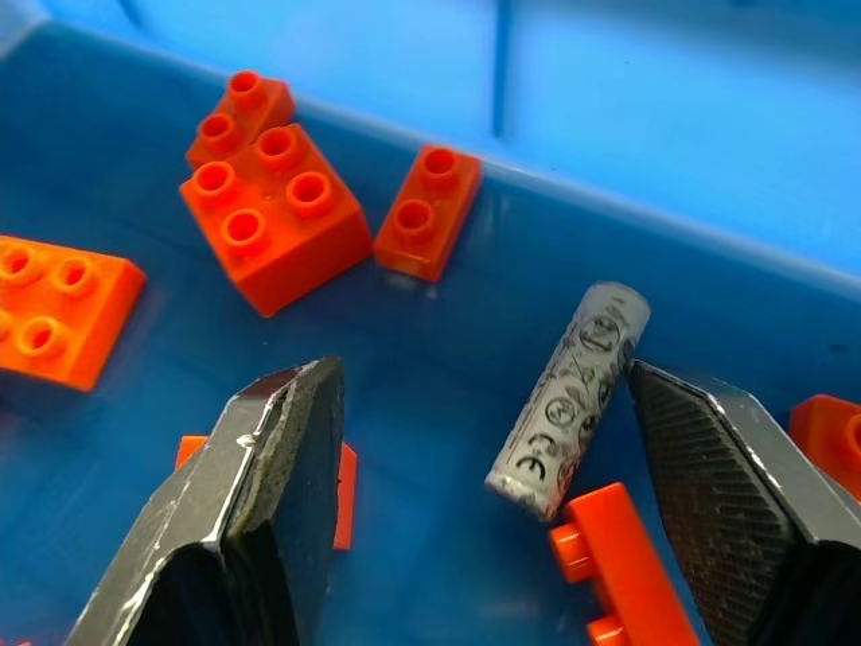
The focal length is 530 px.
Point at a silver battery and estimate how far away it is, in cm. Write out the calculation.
Position in the image: (568, 399)
Endpoints: (519, 500), (626, 285)
Size in the image = √((626 - 519)² + (500 - 285)²) = 240 px
Physical size ≈ 4.7 cm
Distance = focal length × physical size / size in the image = 530 × 4.7 / 240 = 10.4 cm
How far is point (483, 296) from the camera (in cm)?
12.1
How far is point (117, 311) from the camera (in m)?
0.124
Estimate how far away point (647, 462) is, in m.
0.105
